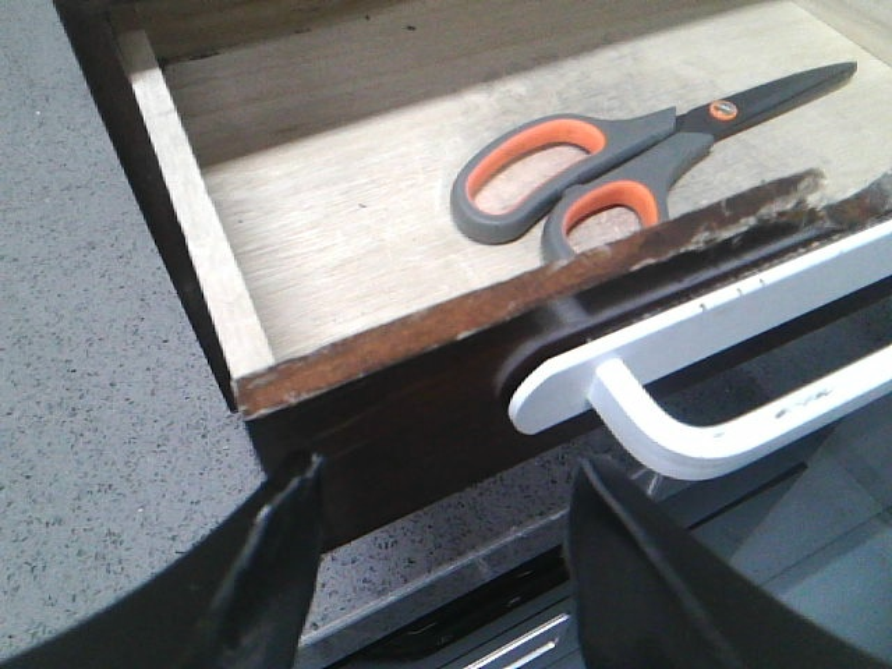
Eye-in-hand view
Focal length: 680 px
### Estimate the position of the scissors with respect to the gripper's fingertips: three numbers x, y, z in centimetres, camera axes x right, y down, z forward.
[7.7, -9.3, 15.4]

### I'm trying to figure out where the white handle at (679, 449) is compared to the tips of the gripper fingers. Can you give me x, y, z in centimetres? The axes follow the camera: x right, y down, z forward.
[5.0, -0.3, 3.1]

